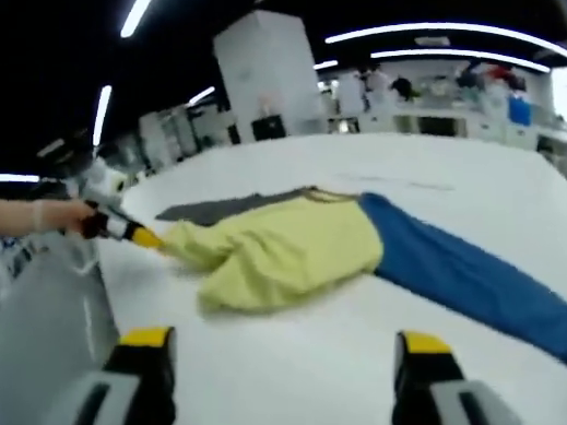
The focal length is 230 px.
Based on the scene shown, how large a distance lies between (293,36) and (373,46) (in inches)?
126.57

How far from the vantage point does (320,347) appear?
18.6 cm

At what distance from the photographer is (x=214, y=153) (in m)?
1.653

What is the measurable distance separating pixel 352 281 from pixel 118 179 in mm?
414

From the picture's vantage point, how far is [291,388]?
0.502 feet

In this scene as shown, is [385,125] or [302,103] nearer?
[385,125]

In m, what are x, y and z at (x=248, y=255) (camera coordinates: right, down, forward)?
(-0.043, 0.053, 0.278)

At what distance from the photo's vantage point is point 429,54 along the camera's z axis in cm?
396.2

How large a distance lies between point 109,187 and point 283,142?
1090mm

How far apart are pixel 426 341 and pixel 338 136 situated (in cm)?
120.0

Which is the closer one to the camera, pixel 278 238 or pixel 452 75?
pixel 278 238

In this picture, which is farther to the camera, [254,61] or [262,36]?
[254,61]

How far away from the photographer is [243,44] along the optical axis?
253.9 cm

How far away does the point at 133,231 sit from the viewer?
32.1 cm

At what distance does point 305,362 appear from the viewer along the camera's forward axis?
0.175 meters

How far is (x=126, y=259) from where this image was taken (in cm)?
43.1

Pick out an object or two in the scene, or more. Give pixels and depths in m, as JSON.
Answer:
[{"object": "blue sleeve", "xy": [468, 270], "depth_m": 0.207}]

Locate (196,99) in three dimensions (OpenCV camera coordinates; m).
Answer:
(-2.220, -2.913, 5.074)
